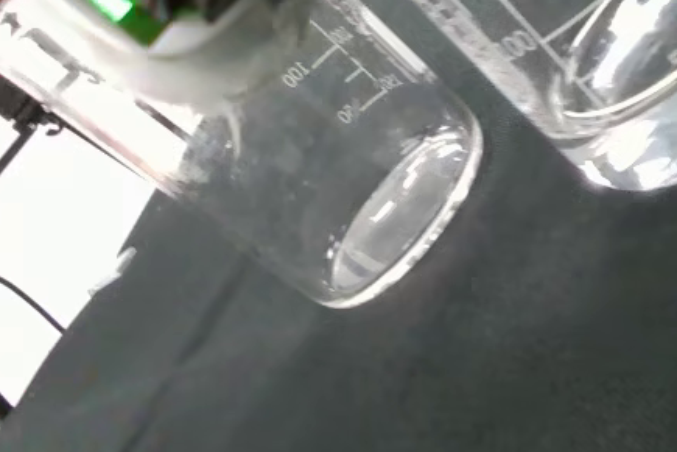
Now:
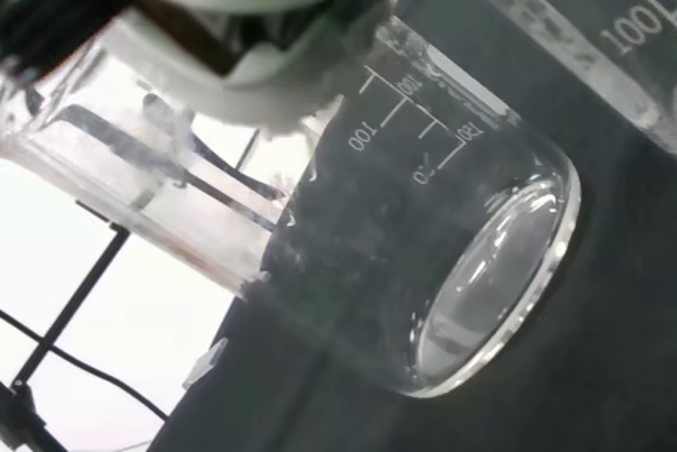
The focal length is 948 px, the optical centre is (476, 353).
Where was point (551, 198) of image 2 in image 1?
[458, 148]
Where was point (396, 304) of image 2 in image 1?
[316, 224]
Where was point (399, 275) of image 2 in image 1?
[322, 200]
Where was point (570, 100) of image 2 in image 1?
hidden
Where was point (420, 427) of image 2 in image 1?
[331, 331]
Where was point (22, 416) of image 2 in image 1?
out of view
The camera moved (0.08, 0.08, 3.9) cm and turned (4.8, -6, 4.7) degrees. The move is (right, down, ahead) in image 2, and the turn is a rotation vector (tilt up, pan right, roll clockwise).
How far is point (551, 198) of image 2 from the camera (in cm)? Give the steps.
In image 1: (458, 148)
Lens distortion: small
Without the rotation = (458, 148) rotated by (-4.8, 6, -4.7) degrees = (544, 227)
Shift in y = 227 - 198 = 29 px
Pixels from centre = 227 - 353 = -126 px
Depth = (focal length * move down - pixels from centre * move ahead) / shift = (948 * 0.08 - (-126) * 3.9) / 29 = (75.84 - (-491.4)) / 29 = 567.24 / 29 = 19.6 cm
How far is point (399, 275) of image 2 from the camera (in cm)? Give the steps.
In image 1: (322, 200)
Lens distortion: small
Without the rotation = (322, 200) rotated by (-4.8, 6, -4.7) degrees = (415, 291)
Shift in x = 415 - 399 = 16 px
Pixels from centre = 415 - 476 = -61 px
Depth = (focal length * move right - pixels from centre * move ahead) / shift = (948 * 0.08 - (-61) * 3.9) / 16 = (75.84 - (-237.9)) / 16 = 313.74 / 16 = 19.6 cm
